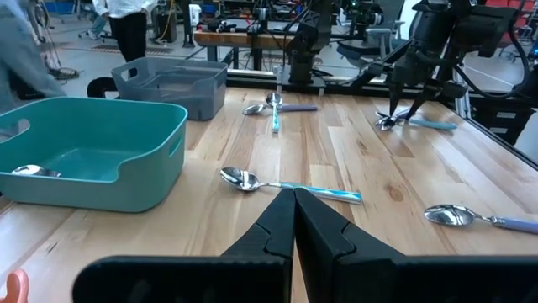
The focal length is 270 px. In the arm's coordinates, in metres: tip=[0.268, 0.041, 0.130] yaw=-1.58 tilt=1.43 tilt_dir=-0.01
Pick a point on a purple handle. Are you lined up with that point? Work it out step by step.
Purple handle: at (524, 227)
Going straight down, the gripper lands: below the picture
Error right in the picture ≈ 0.280 m
Error up in the picture ≈ 0.145 m
Picture right, in the arm's axes = (cos(yaw), sin(yaw)) = (cos(-1.58), sin(-1.58)) = (-0.009, -1.000)
Picture up, in the arm's axes = (-sin(yaw), cos(yaw)) = (1.000, -0.009)
Move = error right × picture right + error up × picture up = 0.280 × (-0.009, -1.000) + 0.145 × (1.000, -0.009) = (0.142, -0.281) m
Target = tip + move = (0.268, 0.041) + (0.142, -0.281) = (0.410, -0.240) m
Length of the move = √(0.142² + (-0.281)²) = 0.315 m
Lined up (within 0.02 m)? 0.315 ≥ 0.02, so no
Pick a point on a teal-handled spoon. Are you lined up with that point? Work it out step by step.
Teal-handled spoon: at (239, 178)
Going straight down, the gripper lands: below the picture
Error right in the picture ≈ -0.046 m
Error up in the picture ≈ 0.201 m
Picture right, in the arm's axes = (cos(yaw), sin(yaw)) = (cos(-1.58), sin(-1.58)) = (-0.009, -1.000)
Picture up, in the arm's axes = (-sin(yaw), cos(yaw)) = (1.000, -0.009)
Move = error right × picture right + error up × picture up = -0.046 × (-0.009, -1.000) + 0.201 × (1.000, -0.009) = (0.201, 0.044) m
Target = tip + move = (0.268, 0.041) + (0.201, 0.044) = (0.469, 0.085) m
Length of the move = √(0.201² + 0.044²) = 0.206 m
Lined up (within 0.02 m)? 0.206 ≥ 0.02, so no
